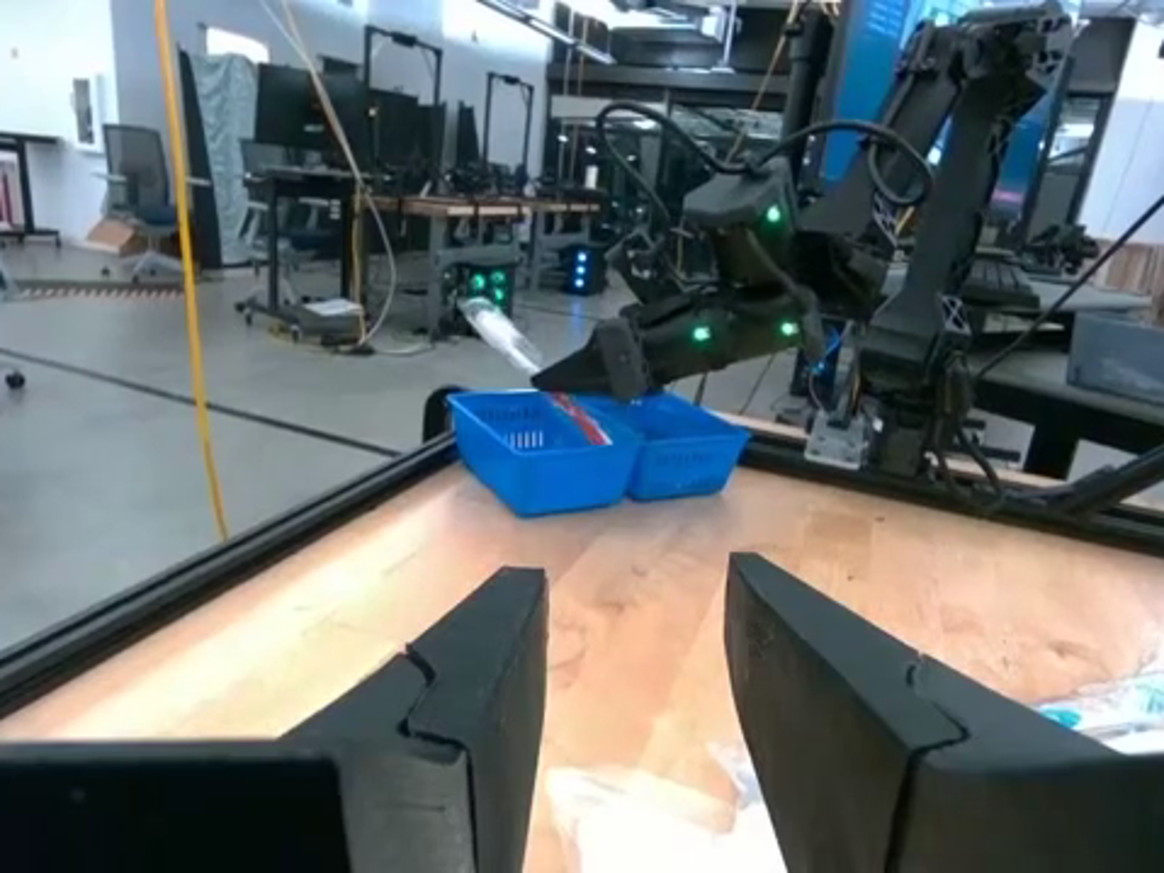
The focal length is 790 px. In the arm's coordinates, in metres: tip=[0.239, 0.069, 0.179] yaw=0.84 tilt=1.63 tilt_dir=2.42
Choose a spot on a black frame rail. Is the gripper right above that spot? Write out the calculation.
Black frame rail: at (142, 616)
Going straight down, the gripper lands: below the image
Offset right in the image ≈ -0.214 m
Offset up in the image ≈ 0.264 m
Image right, in the arm's axes = (cos(yaw), sin(yaw)) = (cos(0.84), sin(0.84)) = (0.667, 0.745)
Image up, in the arm's axes = (-sin(yaw), cos(yaw)) = (-0.745, 0.667)
Move = offset right * image right + offset up * image up = -0.214 * (0.667, 0.745) + 0.264 * (-0.745, 0.667) = (-0.339, 0.017) m
Target = tip + move = (0.239, 0.069) + (-0.339, 0.017) = (-0.100, 0.086) m
Distance to move = sqrt((-0.339)^2 + 0.017^2) = 0.339 m
Lined up (within 0.02 m)? 0.339 >= 0.02, so no
